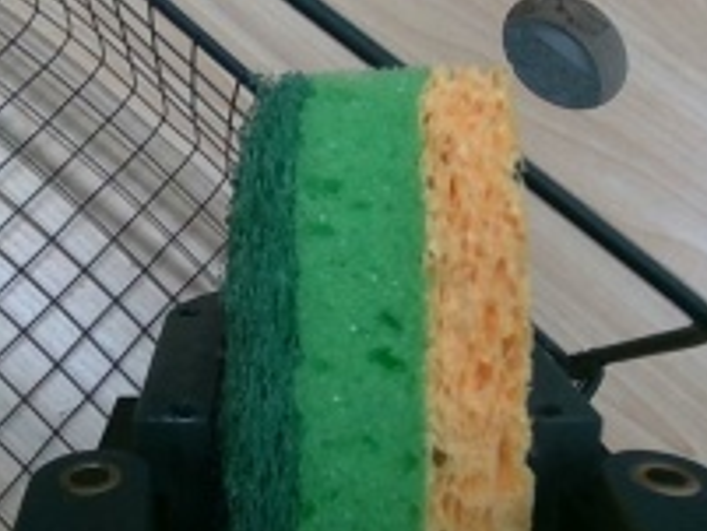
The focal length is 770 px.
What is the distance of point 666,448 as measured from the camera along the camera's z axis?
255 mm

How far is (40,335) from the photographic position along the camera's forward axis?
8.21 inches

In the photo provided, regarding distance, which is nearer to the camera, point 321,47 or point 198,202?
point 198,202

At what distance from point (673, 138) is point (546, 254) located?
0.073 metres

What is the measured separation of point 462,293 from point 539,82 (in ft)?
0.799

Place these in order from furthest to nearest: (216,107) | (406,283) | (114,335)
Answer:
(216,107), (114,335), (406,283)

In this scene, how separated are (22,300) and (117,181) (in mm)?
46

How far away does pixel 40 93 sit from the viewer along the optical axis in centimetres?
23.1

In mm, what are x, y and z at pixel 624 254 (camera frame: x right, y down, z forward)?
(42, -1, 125)

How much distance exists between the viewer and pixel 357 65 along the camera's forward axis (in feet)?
0.872

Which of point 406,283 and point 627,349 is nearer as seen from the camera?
point 406,283

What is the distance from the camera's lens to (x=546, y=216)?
10.58 inches

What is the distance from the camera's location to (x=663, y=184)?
28.6cm

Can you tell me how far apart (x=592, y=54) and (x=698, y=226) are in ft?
0.250

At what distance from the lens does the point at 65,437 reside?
20.2 centimetres

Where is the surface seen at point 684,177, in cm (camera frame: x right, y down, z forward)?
(11.7, -3.1, 28.9)

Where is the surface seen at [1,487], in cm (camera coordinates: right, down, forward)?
(-9.5, 6.0, 19.4)

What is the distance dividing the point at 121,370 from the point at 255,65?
0.111 metres

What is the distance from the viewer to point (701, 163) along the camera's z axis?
294mm

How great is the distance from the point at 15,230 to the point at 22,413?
0.177 ft

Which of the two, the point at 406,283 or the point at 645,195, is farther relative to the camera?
the point at 645,195

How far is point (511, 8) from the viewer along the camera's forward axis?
292 millimetres

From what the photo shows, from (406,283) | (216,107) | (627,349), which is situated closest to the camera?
(406,283)
